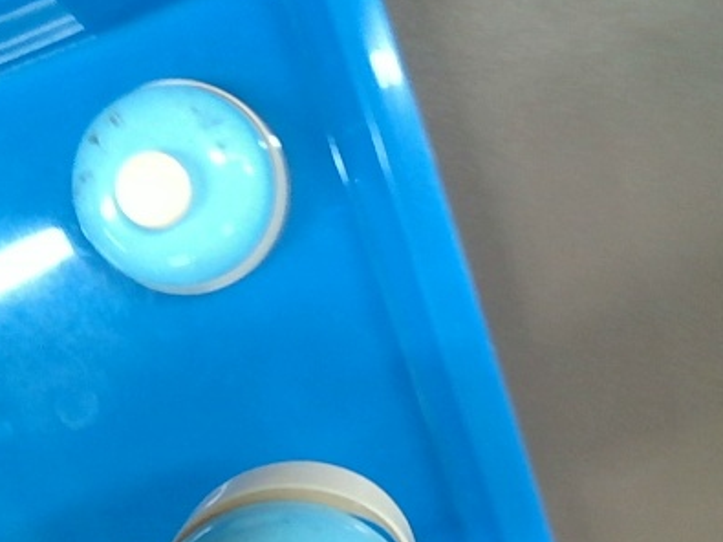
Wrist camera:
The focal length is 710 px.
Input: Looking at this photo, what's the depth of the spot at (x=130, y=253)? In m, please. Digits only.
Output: 0.192
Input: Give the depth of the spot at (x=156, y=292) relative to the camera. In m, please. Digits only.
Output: 0.230
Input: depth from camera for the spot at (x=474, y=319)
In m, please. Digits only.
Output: 0.204
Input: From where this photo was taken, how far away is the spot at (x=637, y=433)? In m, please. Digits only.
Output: 0.240
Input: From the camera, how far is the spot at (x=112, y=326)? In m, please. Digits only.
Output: 0.231
